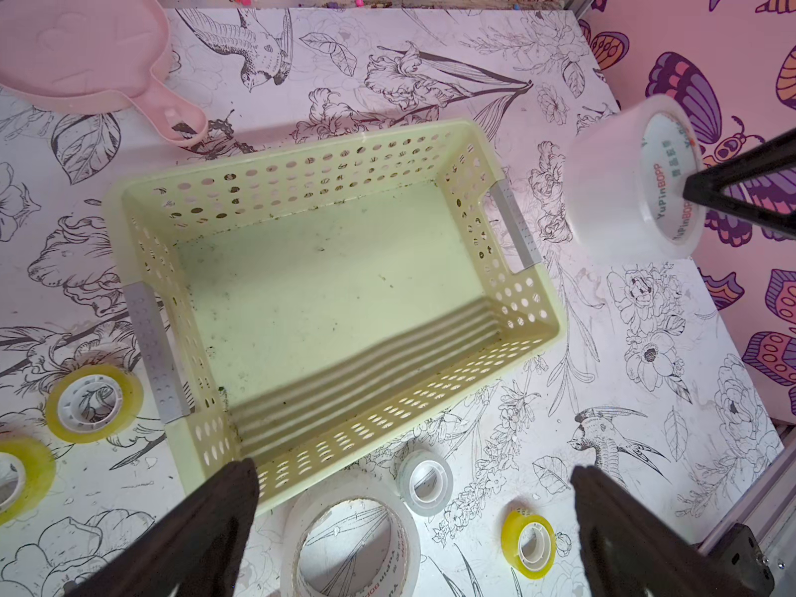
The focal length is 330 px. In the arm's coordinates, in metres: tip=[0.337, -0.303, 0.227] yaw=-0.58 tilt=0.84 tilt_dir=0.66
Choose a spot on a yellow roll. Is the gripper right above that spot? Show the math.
Yellow roll: at (527, 533)
Where the gripper would land: (335, 435)
Gap right in the image ≈ 0.190 m
Gap up in the image ≈ -0.089 m
Image right, in the arm's axes = (cos(yaw), sin(yaw)) = (cos(-0.58), sin(-0.58)) = (0.836, -0.548)
Image up, in the arm's axes = (-sin(yaw), cos(yaw)) = (0.548, 0.836)
Move = gap right × image right + gap up × image up = 0.190 × (0.836, -0.548) + (-0.089) × (0.548, 0.836) = (0.110, -0.179) m
Goal = tip + move = (0.337, -0.303) + (0.110, -0.179) = (0.447, -0.482) m
Distance to move = √(0.110² + (-0.179)²) = 0.210 m
Lined up (within 0.02 m)? 0.210 ≥ 0.02, so no
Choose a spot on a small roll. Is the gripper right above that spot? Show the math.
Small roll: at (425, 479)
Where the gripper would land: (335, 435)
Gap right in the image ≈ 0.086 m
Gap up in the image ≈ -0.040 m
Image right, in the arm's axes = (cos(yaw), sin(yaw)) = (cos(-0.58), sin(-0.58)) = (0.836, -0.548)
Image up, in the arm's axes = (-sin(yaw), cos(yaw)) = (0.548, 0.836)
Move = gap right × image right + gap up × image up = 0.086 × (0.836, -0.548) + (-0.040) × (0.548, 0.836) = (0.050, -0.081) m
Goal = tip + move = (0.337, -0.303) + (0.050, -0.081) = (0.387, -0.384) m
Distance to move = √(0.050² + (-0.081)²) = 0.095 m
Lined up (within 0.02 m)? 0.095 ≥ 0.02, so no
